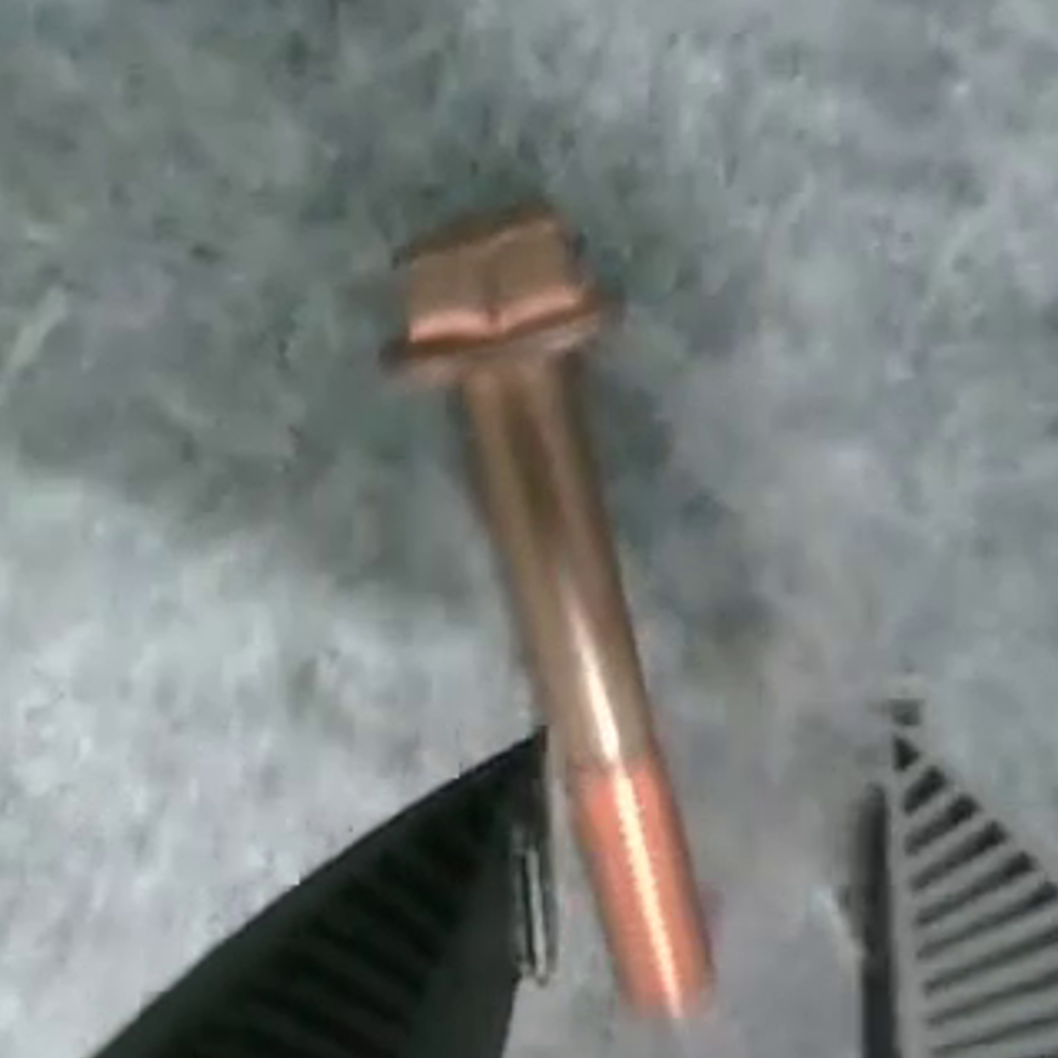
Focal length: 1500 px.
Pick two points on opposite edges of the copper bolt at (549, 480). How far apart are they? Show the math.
Physical size ≈ 6.1 cm
Endpoints: (454, 224), (687, 847)
Size in pixels = √((687 − 454)² + (847 − 224)²) = 665 px
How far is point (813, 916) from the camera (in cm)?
14.7
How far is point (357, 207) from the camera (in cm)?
12.8
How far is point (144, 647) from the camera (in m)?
0.137
